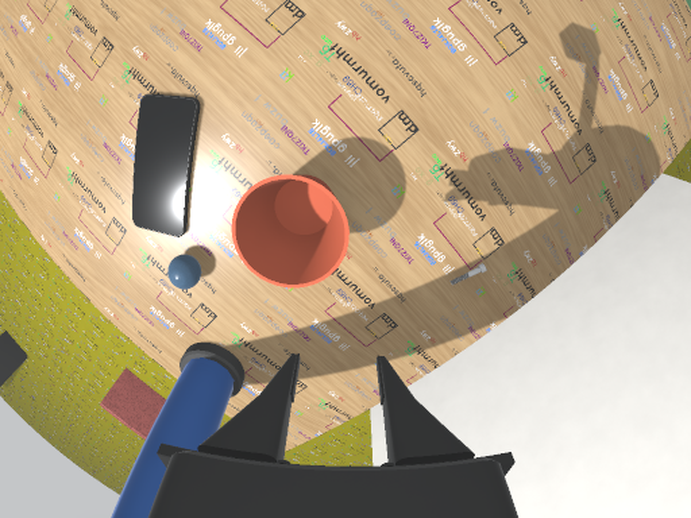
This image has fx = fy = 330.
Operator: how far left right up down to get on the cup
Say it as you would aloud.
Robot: Left: five centimetres and up: one centimetre
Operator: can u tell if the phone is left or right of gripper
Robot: Left
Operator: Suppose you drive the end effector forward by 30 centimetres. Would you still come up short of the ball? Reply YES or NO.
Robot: NO
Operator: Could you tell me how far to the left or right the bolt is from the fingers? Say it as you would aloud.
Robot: Right: fourteen centimetres
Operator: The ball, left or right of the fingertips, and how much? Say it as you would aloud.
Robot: Left: sixteen centimetres
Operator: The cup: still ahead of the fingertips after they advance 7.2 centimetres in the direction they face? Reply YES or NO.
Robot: YES
